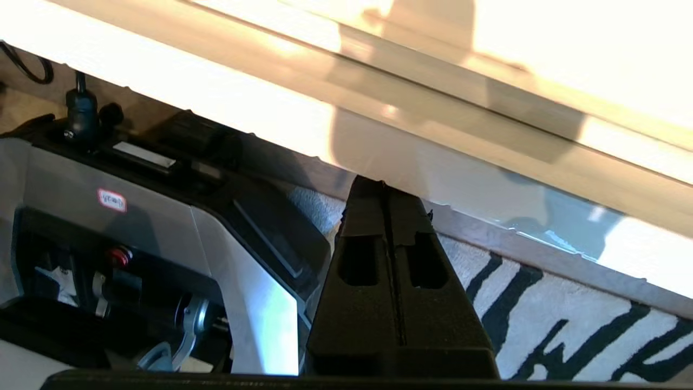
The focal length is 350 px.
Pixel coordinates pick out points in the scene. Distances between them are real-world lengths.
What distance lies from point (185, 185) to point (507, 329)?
0.632 m

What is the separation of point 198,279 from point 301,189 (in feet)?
0.826

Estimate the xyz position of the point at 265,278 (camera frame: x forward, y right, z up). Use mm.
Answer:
(389, -93, -92)

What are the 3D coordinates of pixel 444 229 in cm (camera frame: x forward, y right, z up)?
(59.7, 16.5, -5.8)

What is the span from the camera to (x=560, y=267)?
59.0 cm

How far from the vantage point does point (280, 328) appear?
0.421m

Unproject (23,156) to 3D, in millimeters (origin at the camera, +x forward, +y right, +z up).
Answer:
(369, -347, 43)

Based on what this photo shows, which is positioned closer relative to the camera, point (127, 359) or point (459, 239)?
point (127, 359)

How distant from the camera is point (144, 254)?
0.404 metres

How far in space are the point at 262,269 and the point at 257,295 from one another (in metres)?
0.038

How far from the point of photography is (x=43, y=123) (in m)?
0.390

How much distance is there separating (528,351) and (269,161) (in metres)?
0.624

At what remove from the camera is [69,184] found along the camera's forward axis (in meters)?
0.373

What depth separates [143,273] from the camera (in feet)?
1.380

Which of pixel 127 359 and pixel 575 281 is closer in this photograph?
pixel 127 359

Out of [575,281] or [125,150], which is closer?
[125,150]

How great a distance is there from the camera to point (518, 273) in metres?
0.611

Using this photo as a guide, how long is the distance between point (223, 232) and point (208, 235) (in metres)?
0.020

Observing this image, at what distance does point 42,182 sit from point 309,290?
325mm

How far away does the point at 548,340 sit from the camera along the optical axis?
0.671 m

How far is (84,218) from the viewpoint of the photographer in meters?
0.395
